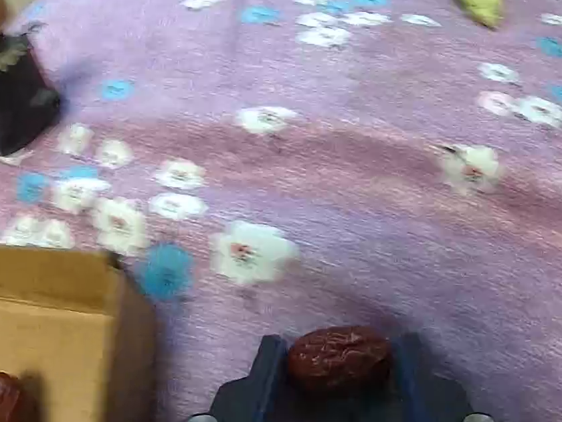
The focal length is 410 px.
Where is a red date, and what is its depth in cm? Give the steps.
Pixel: (331, 362)
Edges: (337, 327), (340, 394)
Size in the image = √((340 − 337)² + (394 − 327)²) = 67 px
Real size ≈ 2.0 cm
Depth = focal length × real size ÷ size in the image = 410 × 2.0 ÷ 67 = 12.2 cm
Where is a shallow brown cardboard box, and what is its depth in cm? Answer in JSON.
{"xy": [89, 340], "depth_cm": 12.8}
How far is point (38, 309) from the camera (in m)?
0.132
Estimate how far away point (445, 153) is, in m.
0.146
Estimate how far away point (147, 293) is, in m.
0.139
